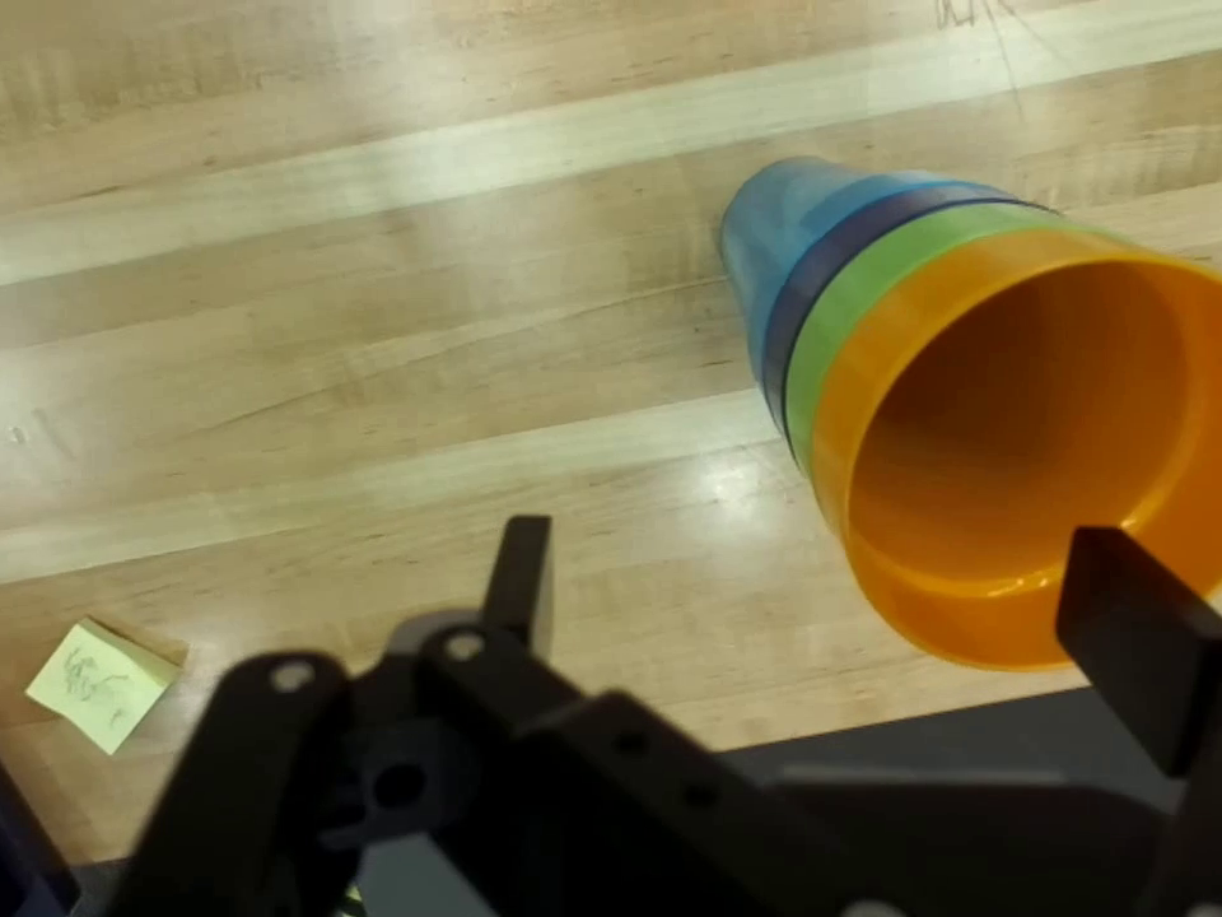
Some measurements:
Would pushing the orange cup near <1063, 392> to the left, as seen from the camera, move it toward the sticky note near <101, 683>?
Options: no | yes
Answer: yes
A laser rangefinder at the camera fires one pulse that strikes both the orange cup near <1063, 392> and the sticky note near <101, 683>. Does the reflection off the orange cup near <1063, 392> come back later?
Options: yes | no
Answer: no
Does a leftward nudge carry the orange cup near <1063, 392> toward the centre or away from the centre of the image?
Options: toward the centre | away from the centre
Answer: toward the centre
